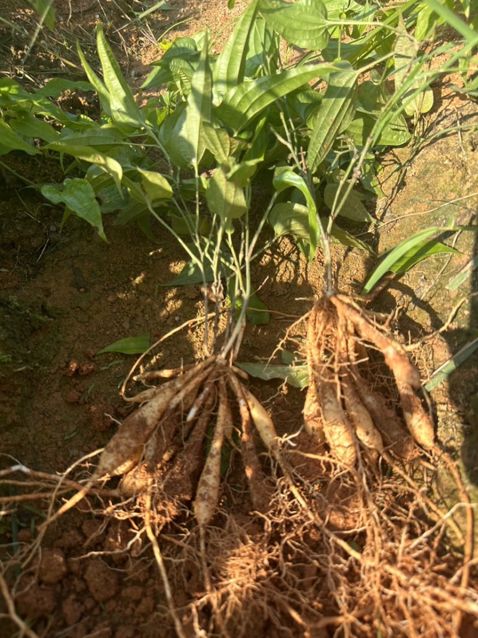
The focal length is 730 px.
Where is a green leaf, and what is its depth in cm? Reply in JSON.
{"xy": [198, 107], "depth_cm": 55.5}
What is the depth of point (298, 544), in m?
0.513
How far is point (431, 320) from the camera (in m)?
0.585
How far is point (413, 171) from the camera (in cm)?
65.7
